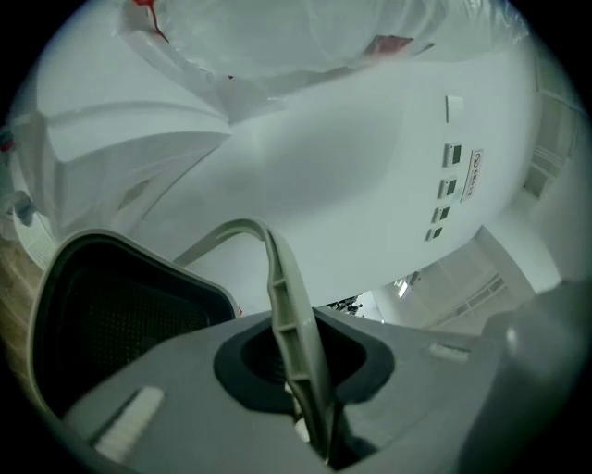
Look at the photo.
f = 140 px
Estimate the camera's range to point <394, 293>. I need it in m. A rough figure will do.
approximately 4.25 metres
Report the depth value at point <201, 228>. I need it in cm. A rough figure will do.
approximately 39 centimetres
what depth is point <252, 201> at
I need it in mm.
approximately 361 millimetres
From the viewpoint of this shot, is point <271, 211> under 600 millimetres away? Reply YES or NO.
YES
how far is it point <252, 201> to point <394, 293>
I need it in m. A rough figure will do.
approximately 5.71 metres
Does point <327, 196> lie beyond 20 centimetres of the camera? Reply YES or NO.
YES
